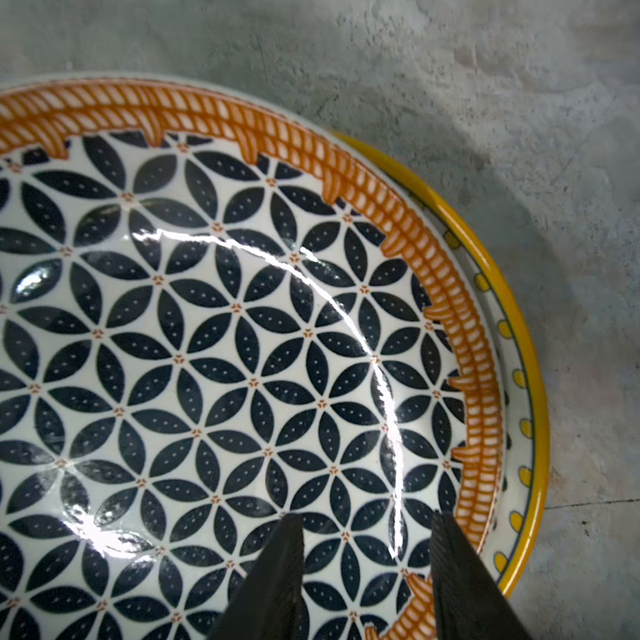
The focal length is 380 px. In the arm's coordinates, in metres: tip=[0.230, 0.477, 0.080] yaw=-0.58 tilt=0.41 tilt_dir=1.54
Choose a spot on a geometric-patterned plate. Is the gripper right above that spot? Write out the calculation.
Geometric-patterned plate: at (154, 314)
Going straight down, the gripper lands at: (389, 445)
Offset right in the image ≈ -0.083 m
Offset up in the image ≈ 0.048 m
Image right, in the arm's axes = (cos(yaw), sin(yaw)) = (cos(-0.58), sin(-0.58)) = (0.836, -0.548)
Image up, in the arm's axes = (-sin(yaw), cos(yaw)) = (0.548, 0.836)
Move = offset right × image right + offset up × image up = -0.083 × (0.836, -0.548) + 0.048 × (0.548, 0.836) = (-0.043, 0.086) m
Goal = tip + move = (0.230, 0.477) + (-0.043, 0.086) = (0.187, 0.563) m
Distance to move = √((-0.043)² + 0.086²) = 0.096 m
Lined up (within 0.02 m)? 0.096 ≥ 0.02, so no
